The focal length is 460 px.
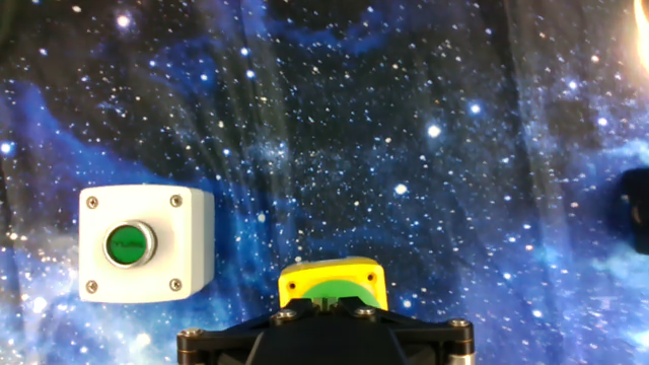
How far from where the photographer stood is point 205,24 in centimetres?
37.5

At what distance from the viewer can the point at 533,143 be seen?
40.1cm

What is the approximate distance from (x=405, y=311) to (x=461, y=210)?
100mm

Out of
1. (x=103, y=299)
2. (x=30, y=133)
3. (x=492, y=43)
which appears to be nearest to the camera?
(x=103, y=299)

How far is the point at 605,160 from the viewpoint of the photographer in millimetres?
406

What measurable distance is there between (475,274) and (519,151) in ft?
0.372

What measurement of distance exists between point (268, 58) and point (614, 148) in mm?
312

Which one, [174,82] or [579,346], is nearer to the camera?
[174,82]

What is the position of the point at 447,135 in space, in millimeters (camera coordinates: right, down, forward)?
(103, -46, 394)

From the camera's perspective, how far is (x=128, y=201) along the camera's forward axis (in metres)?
0.304

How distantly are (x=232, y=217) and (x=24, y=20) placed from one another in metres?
0.225

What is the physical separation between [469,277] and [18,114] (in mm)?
394

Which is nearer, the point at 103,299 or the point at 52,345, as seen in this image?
the point at 103,299

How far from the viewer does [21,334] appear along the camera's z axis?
1.212 feet

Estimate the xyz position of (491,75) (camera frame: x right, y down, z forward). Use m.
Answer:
(0.141, -0.098, 0.397)

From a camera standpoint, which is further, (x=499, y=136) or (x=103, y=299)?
(x=499, y=136)

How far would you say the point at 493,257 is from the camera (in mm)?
399

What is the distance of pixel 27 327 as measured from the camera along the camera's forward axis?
0.370 meters

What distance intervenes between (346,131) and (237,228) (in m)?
0.122

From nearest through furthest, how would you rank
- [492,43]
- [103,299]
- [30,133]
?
[103,299] → [30,133] → [492,43]

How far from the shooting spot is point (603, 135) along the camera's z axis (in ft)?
1.331

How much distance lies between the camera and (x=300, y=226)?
1.264 ft

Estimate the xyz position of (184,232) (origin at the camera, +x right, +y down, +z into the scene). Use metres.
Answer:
(-0.097, 0.029, 0.307)
